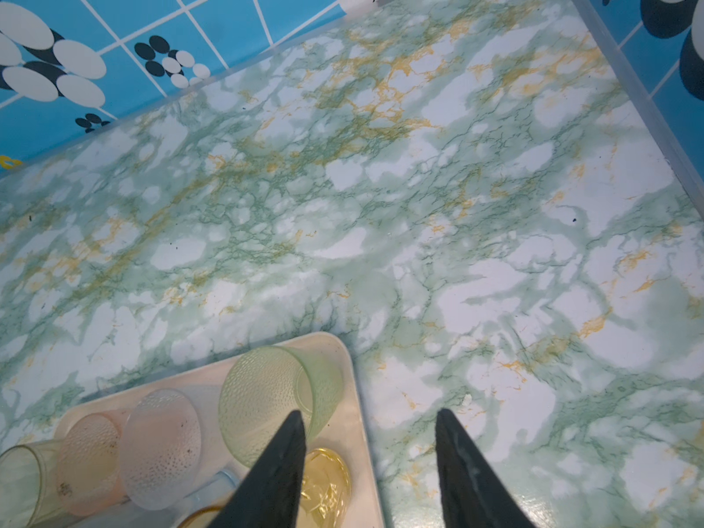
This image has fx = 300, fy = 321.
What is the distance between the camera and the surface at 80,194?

Roughly 48.9 cm

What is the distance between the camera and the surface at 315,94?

Roughly 40.1 cm

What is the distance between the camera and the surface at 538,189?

Roughly 29.0 cm

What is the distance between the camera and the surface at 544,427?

Roughly 24.7 cm

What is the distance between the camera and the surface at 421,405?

Roughly 27.9 cm

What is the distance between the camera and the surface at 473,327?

Roughly 28.0 cm

